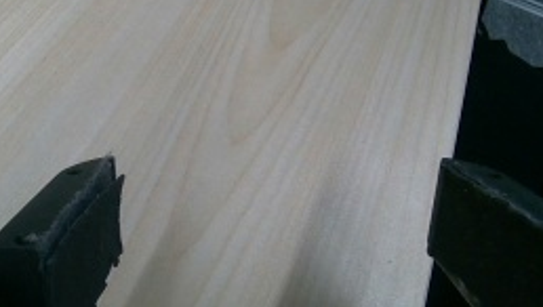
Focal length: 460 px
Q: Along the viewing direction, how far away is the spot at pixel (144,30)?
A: Somewhere near 15.7cm.
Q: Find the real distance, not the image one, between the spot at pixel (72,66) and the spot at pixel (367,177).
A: The distance is about 10.2cm.
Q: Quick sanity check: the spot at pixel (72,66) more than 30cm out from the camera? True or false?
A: False
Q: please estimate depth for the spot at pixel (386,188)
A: 14.8cm or so.
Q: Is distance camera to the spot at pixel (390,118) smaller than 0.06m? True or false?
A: False
